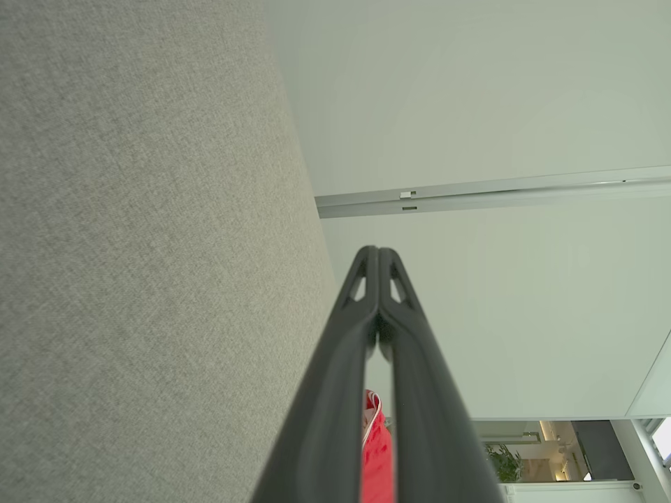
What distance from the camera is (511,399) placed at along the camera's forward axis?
3.778ft

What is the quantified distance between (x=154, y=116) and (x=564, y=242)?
2.909ft

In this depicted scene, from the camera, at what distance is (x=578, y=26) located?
1.791 ft

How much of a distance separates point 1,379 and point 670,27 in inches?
36.56

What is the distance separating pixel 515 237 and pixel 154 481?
82.7 cm

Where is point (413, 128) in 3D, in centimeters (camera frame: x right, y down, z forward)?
(15.8, -25.0, 68.0)

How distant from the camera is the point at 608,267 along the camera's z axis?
804 millimetres

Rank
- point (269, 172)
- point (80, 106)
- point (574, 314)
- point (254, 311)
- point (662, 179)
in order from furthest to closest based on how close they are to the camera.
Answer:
point (574, 314), point (662, 179), point (269, 172), point (254, 311), point (80, 106)

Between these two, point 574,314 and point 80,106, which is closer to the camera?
point 80,106

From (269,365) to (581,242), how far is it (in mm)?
818

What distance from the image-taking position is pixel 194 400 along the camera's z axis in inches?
8.25

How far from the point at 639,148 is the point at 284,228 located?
76.2 cm

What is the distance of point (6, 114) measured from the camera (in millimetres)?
122

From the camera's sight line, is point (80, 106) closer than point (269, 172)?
Yes

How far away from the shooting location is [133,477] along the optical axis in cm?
17.1

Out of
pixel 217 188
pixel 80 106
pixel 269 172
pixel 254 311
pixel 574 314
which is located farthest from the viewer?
pixel 574 314

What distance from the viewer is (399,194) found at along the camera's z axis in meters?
0.789

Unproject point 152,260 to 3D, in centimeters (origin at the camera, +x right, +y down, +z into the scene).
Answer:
(-9.4, 0.5, 18.4)

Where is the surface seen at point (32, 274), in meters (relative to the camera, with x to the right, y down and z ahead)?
(-0.112, 0.009, 0.132)

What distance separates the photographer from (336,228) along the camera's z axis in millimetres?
872

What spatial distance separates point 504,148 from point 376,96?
28.9 centimetres

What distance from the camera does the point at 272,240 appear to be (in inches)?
12.34

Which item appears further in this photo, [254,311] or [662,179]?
[662,179]
